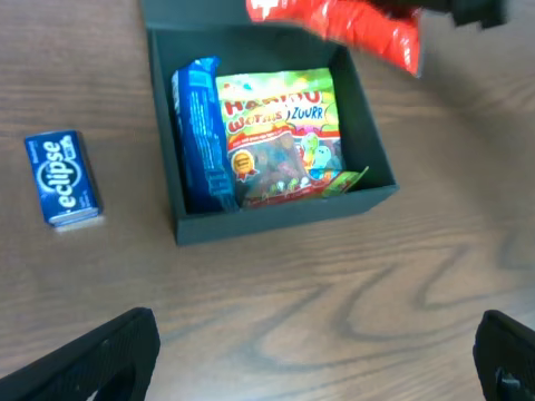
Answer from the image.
Annotating this image, I draw a line starting at the blue packet @ (203, 137) and ending at the gripper. Does it head left or right?
Right.
In this photo, which way should my eyes move to go from the blue packet @ (203, 137) to the blue Eclipse gum pack @ (57, 157), left or right?
Left.
